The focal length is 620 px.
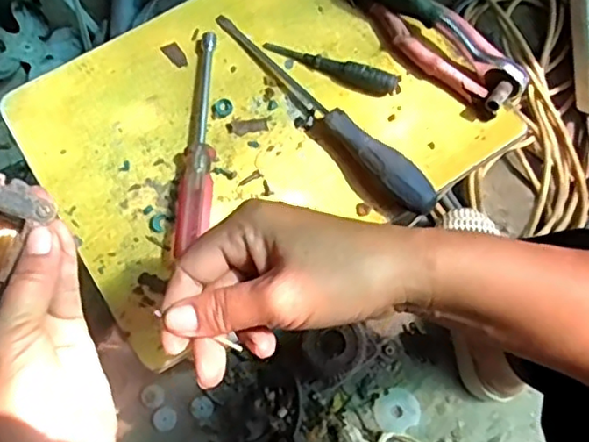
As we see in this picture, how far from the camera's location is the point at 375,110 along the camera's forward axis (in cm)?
47.3

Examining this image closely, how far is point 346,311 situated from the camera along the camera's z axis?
291mm

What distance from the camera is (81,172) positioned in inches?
17.35

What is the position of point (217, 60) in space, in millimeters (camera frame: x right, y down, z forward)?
(-59, -125, 472)

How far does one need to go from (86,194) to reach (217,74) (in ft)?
0.44

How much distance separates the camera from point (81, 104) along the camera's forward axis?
45.1 cm

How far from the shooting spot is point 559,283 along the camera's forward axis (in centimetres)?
30.8

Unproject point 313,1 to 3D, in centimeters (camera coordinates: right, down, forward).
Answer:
(1.5, -17.7, 49.3)

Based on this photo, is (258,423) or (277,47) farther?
(258,423)

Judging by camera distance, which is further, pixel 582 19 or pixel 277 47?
pixel 582 19

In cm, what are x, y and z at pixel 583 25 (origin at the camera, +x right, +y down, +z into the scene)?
(43.7, -29.6, 94.0)

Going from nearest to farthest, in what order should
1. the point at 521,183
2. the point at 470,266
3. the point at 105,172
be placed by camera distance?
the point at 470,266
the point at 105,172
the point at 521,183

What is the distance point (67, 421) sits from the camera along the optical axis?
0.28 m

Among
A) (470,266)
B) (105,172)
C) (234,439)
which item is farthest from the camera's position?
(234,439)

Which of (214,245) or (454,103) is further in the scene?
(454,103)

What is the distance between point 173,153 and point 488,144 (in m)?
0.23

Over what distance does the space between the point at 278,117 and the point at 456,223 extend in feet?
1.49

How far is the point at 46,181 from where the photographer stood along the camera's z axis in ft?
1.43

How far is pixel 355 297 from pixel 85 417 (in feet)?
0.45

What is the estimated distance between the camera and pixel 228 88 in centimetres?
46.7

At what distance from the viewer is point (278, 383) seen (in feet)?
2.69

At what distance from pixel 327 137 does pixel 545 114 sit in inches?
23.04

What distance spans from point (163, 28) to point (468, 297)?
31.9 cm
